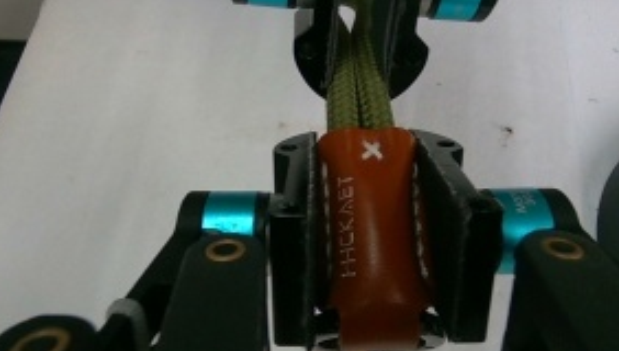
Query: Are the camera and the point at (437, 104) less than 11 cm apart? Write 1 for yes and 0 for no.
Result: 0
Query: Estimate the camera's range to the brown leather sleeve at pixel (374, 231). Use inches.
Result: About 3.2 in.
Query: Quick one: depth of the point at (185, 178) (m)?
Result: About 0.227 m.
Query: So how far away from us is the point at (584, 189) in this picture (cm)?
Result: About 24.0 cm.
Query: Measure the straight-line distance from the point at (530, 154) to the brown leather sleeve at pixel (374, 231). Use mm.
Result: About 195 mm.
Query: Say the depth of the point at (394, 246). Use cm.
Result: About 8.0 cm.
